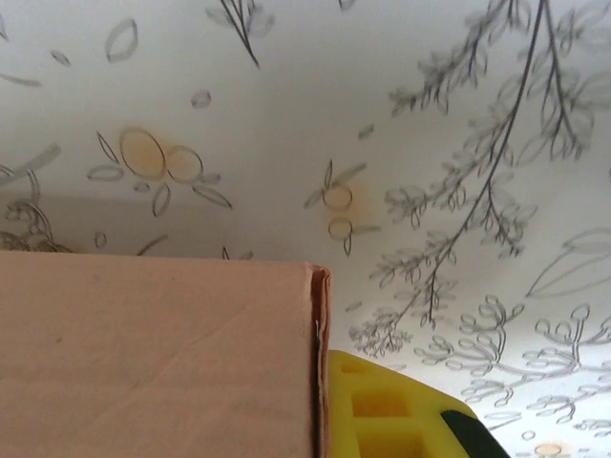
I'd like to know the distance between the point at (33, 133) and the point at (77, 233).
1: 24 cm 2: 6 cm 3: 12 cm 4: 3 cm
4
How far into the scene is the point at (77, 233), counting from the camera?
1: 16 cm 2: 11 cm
2
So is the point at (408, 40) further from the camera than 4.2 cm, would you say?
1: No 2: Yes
2
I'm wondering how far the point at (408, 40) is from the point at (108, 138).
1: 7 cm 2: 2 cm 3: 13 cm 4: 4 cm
1
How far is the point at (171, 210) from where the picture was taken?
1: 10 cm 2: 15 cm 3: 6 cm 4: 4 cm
1
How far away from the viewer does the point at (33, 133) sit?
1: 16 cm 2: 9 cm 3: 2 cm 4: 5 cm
2
